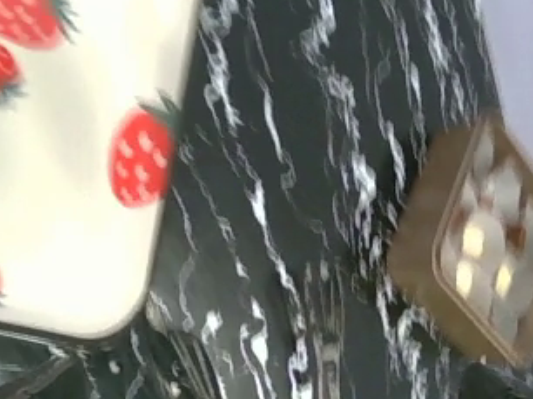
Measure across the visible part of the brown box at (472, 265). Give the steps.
Physical size ≈ 21.8 cm
Edges: (453, 344), (506, 131)
Size in the image = sqrt((506 - 453)^2 + (344 - 131)^2) = 219 px
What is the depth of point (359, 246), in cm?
60.0
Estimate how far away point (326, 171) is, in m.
0.577
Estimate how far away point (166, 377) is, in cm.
46.6
